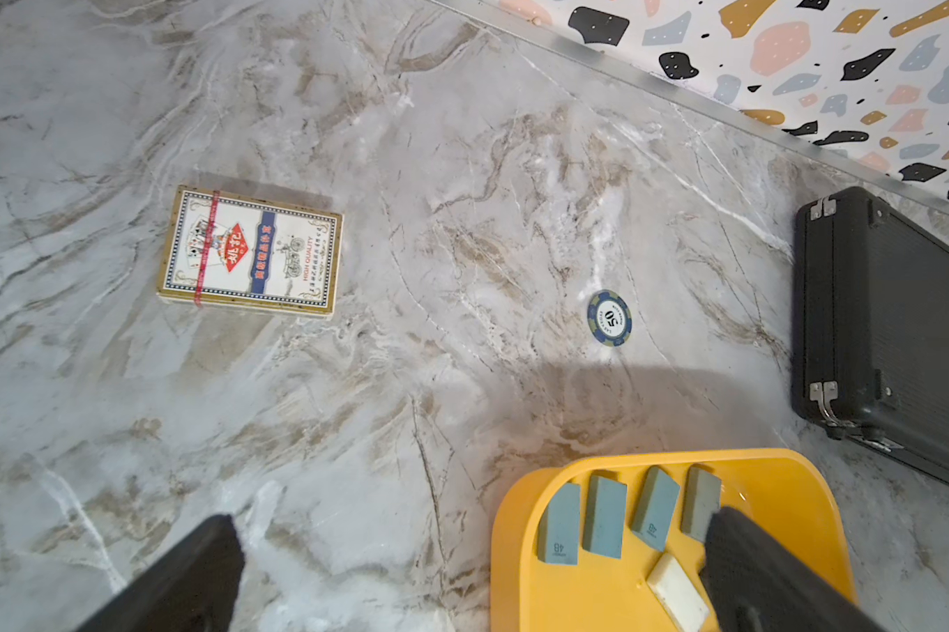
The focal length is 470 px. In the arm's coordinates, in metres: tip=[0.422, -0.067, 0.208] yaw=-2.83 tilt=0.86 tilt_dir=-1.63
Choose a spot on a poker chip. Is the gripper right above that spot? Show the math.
Poker chip: pixel (609, 311)
Spot straight below the gripper: (339, 471)
Gap right in the image ≈ 0.191 m
Gap up in the image ≈ 0.101 m
Image right, in the arm's axes = (cos(yaw), sin(yaw)) = (cos(-2.83), sin(-2.83)) = (-0.952, -0.307)
Image up, in the arm's axes = (-sin(yaw), cos(yaw)) = (0.307, -0.952)
Move = gap right × image right + gap up × image up = 0.191 × (-0.952, -0.307) + 0.101 × (0.307, -0.952) = (-0.151, -0.155) m
Target = tip + move = (0.422, -0.067) + (-0.151, -0.155) = (0.271, -0.222) m
Distance to move = √((-0.151)² + (-0.155)²) = 0.216 m
Lined up (within 0.02 m)? 0.216 ≥ 0.02, so no
